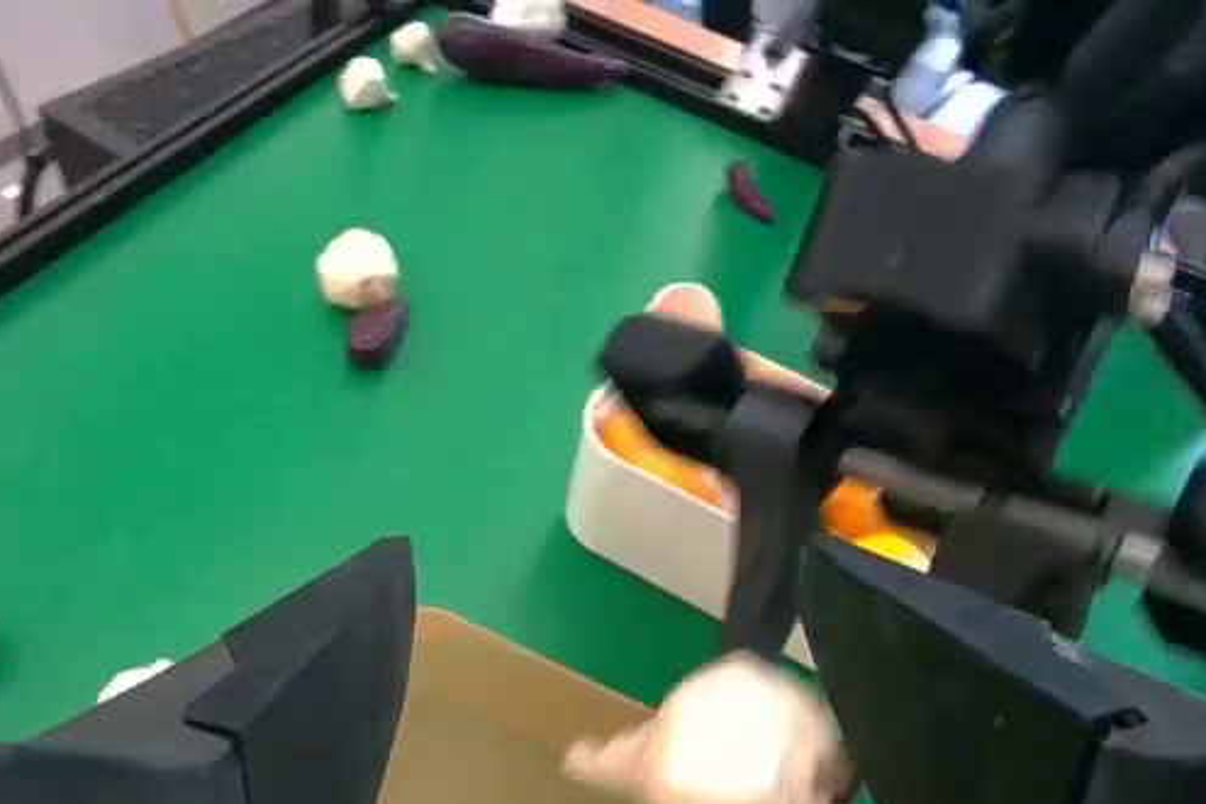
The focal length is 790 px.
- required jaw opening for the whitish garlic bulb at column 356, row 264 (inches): 1.8
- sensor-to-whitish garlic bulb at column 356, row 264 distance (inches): 17.7
